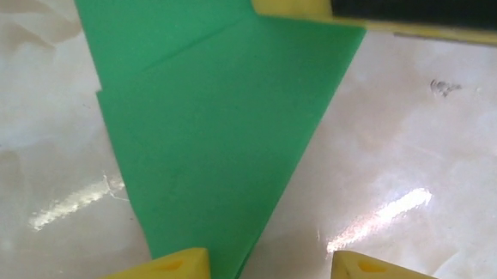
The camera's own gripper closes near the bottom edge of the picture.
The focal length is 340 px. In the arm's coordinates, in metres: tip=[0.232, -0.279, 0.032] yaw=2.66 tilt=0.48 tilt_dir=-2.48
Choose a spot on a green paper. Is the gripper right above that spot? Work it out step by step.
Green paper: at (212, 127)
Going straight down, the gripper lands at: (258, 241)
Gap right in the picture ≈ -0.016 m
Gap up in the picture ≈ 0.039 m
Picture right, in the arm's axes = (cos(yaw), sin(yaw)) = (cos(2.66), sin(2.66)) = (-0.886, 0.463)
Picture up, in the arm's axes = (-sin(yaw), cos(yaw)) = (-0.463, -0.886)
Move = gap right · picture right + gap up · picture up = -0.016 · (-0.886, 0.463) + 0.039 · (-0.463, -0.886) = (-0.004, -0.042) m
Goal = tip + move = (0.232, -0.279) + (-0.004, -0.042) = (0.228, -0.321) m
Length of the move = √((-0.004)² + (-0.042)²) = 0.042 m
Lined up (within 0.02 m)? 0.042 ≥ 0.02, so no
